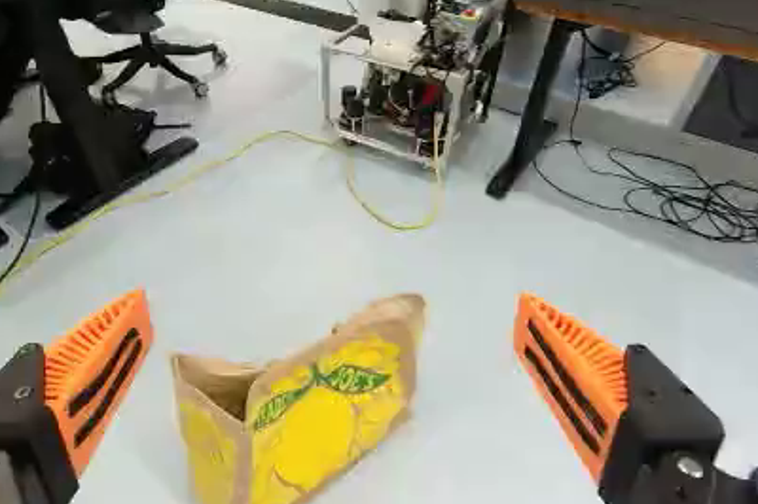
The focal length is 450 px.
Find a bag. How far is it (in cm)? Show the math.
Position in the image: (275, 429)
Edges: (189, 459), (410, 400)
Size in the image = sqrt((410 - 189)^2 + (459 - 400)^2) = 229 px
Physical size ≈ 43.1 cm
Distance = focal length * physical size / size in the image = 450 * 43.1 / 229 = 84.7 cm
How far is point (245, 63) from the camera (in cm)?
231.9
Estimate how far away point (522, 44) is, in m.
1.768
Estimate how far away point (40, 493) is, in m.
0.113
